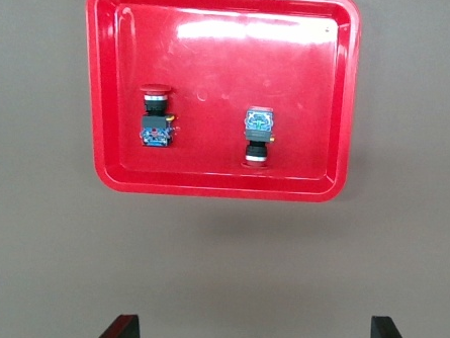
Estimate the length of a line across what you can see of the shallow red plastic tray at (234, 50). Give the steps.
Actual size ~ 33.1 cm
Edges: (90, 82), (353, 99)
Size in pixels = sqrt((353 - 90)**2 + (99 - 82)**2) = 264 px
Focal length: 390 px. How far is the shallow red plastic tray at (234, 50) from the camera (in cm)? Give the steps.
Depth = focal length * actual size / size in pixels = 390 * 33.1 / 264 = 48.9 cm
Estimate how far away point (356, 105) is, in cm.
52.7
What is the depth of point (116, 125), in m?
0.522
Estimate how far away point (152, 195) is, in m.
0.551
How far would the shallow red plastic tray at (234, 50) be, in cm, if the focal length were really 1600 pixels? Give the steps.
Depth = focal length * actual size / size in pixels = 1600 * 33.1 / 264 = 200.6 cm
